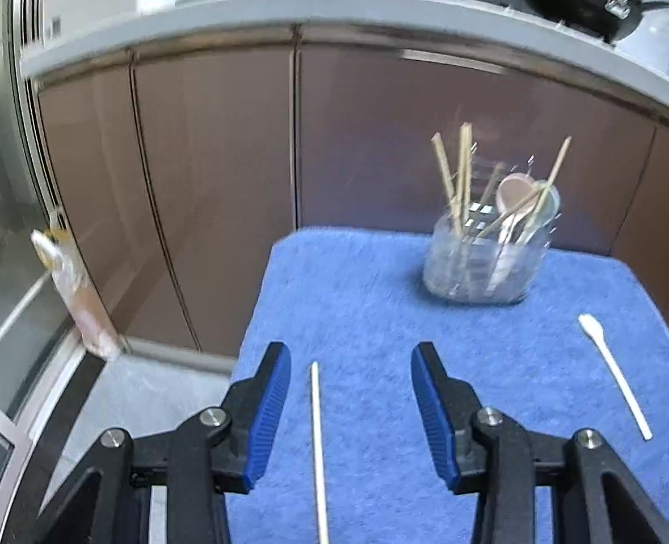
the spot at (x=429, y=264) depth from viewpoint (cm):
39.5
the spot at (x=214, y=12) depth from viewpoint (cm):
32.8
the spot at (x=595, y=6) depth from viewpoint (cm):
36.9
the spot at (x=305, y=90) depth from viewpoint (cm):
39.6
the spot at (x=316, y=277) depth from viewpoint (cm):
42.8
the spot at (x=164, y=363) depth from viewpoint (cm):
84.3
